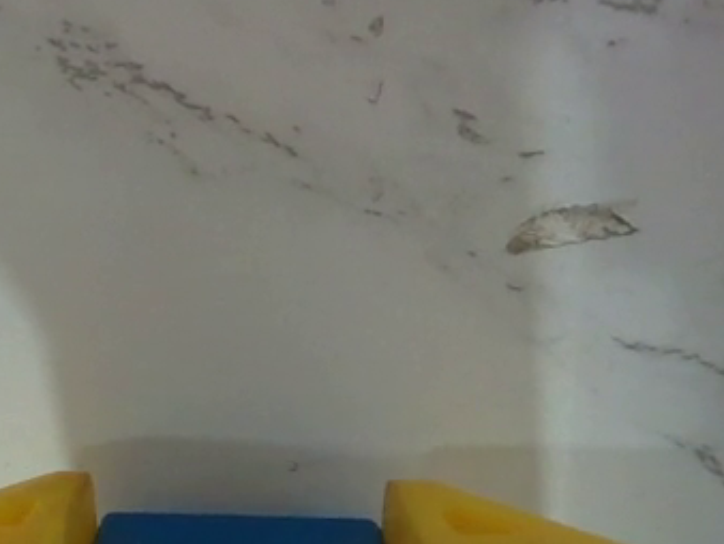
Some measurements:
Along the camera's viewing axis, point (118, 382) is 10 cm out.
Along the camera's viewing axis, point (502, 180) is 10 cm out.
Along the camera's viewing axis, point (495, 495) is 11 cm out.
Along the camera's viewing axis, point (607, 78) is 10 cm out.
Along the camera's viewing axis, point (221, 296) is 10 cm out.
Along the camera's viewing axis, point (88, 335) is 10 cm out.
